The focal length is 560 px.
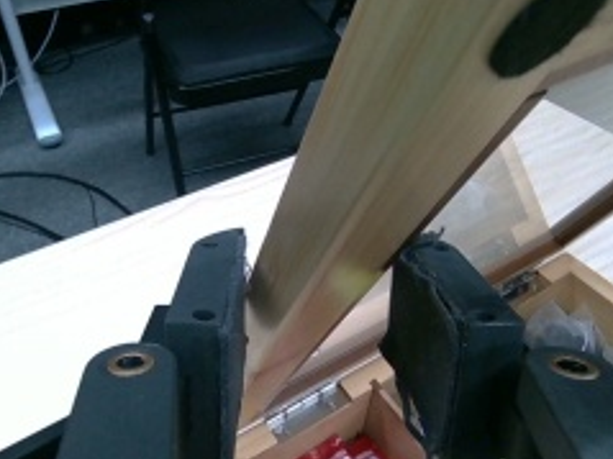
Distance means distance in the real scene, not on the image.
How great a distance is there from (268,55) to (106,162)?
0.649 metres

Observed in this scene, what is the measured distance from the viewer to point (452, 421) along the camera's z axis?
7.9 cm

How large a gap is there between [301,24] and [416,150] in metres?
1.276

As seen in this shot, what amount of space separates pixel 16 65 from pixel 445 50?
2.123 metres

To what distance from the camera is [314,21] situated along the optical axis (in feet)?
4.196

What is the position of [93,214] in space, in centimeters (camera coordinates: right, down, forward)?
(-53.9, -3.9, 138.3)

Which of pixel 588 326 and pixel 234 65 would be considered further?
pixel 234 65

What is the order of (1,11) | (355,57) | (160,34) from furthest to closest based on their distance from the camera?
1. (1,11)
2. (160,34)
3. (355,57)

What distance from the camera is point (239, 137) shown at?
1669 mm

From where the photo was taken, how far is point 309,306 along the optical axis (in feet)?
0.321

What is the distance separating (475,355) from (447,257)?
0.023 metres

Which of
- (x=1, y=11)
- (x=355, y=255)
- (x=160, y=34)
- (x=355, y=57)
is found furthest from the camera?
(x=1, y=11)

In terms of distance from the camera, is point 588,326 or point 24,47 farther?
point 24,47

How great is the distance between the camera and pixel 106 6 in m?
2.160

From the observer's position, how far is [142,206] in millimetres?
1415

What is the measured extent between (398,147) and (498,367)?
0.035 metres

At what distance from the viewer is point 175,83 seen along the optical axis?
1092 millimetres

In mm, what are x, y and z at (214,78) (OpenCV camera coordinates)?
(-184, -299, 1104)

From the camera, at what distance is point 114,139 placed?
5.353ft

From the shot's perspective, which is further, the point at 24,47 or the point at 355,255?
the point at 24,47

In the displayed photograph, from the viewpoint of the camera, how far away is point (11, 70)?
6.046ft

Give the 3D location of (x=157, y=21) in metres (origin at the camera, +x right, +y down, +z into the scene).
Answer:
(-0.334, -0.465, 1.245)

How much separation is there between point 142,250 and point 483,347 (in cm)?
37.0
